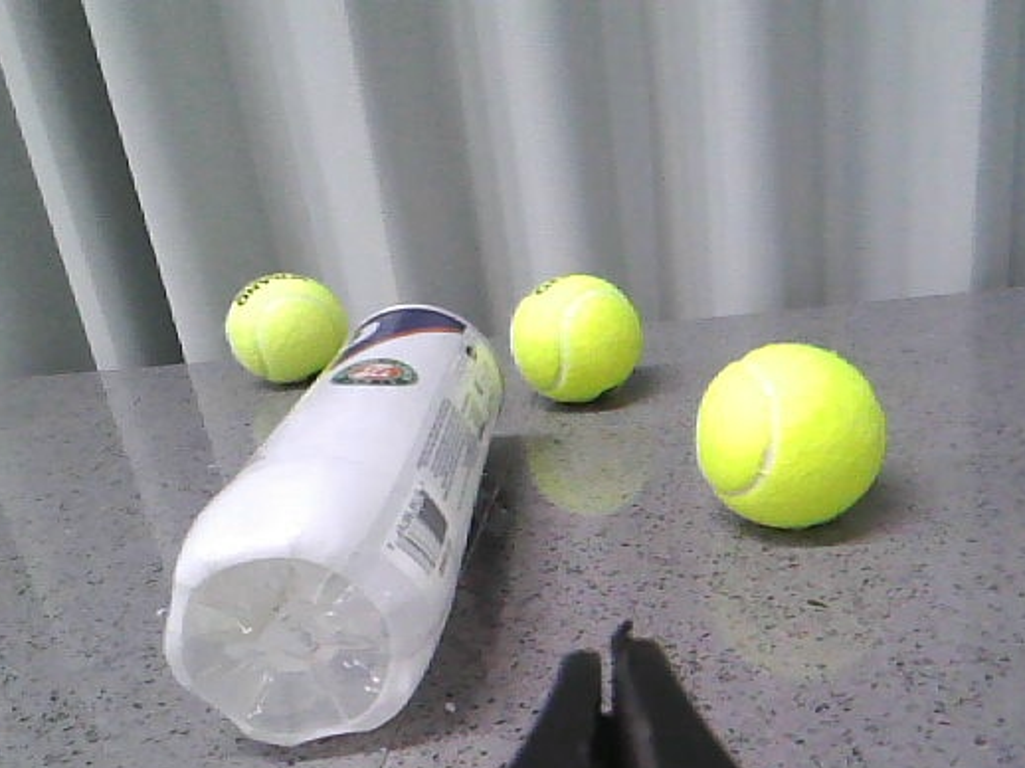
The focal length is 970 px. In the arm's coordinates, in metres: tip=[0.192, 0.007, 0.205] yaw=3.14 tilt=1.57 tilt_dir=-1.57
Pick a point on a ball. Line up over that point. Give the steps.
Ball: pixel (790, 434)
Going straight down, the gripper lands: below the picture
Gap right in the picture ~ 0.057 m
Gap up in the picture ~ 0.209 m
Picture right, in the arm's axes = (cos(yaw), sin(yaw)) = (cos(3.14), sin(3.14)) = (-1.000, 0.002)
Picture up, in the arm's axes = (-sin(yaw), cos(yaw)) = (-0.002, -1.000)
Move = gap right * picture right + gap up * picture up = 0.057 * (-1.000, 0.002) + 0.209 * (-0.002, -1.000) = (-0.057, -0.209) m
Goal = tip + move = (0.192, 0.007) + (-0.057, -0.209) = (0.135, -0.202) m
Distance to move = sqrt((-0.057)**2 + (-0.209)**2) = 0.217 m
Lined up already (within 0.02 m)? 0.217 >= 0.02, so no
